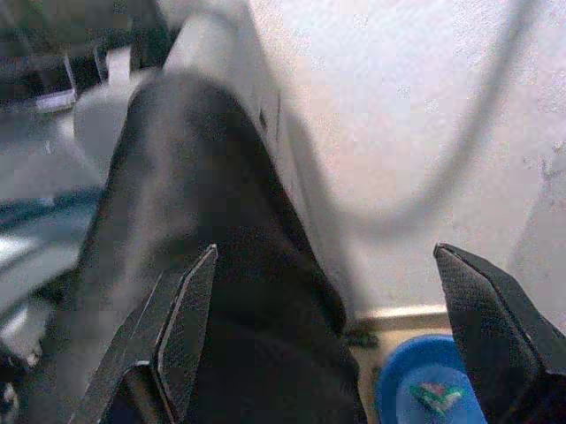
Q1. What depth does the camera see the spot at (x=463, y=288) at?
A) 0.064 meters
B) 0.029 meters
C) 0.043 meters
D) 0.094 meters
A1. D

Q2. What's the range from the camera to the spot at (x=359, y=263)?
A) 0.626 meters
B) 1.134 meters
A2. A

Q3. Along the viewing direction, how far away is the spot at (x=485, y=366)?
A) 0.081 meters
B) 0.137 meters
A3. A

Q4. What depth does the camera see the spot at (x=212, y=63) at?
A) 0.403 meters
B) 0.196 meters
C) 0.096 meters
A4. B

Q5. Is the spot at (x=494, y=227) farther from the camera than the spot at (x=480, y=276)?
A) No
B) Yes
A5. B

